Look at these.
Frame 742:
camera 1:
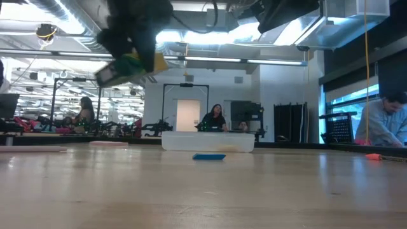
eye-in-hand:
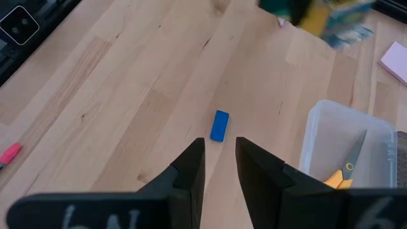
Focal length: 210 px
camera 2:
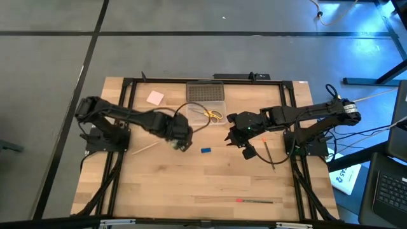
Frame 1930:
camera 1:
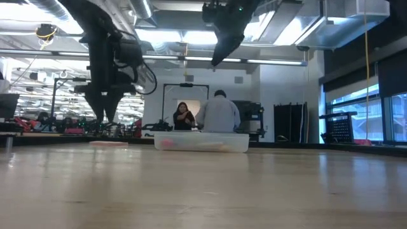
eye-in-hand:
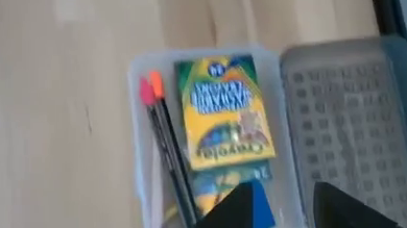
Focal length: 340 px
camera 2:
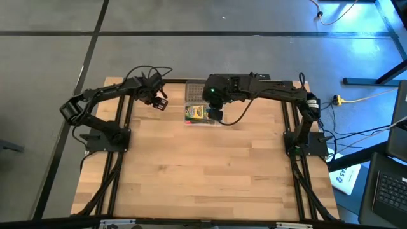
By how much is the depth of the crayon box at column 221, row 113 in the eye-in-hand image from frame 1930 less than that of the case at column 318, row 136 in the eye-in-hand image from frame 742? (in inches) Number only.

2.0

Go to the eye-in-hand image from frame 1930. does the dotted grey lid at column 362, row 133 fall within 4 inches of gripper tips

No.

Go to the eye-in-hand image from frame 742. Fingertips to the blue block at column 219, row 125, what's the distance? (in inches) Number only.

8.3

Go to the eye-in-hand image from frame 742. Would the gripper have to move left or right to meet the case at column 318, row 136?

right

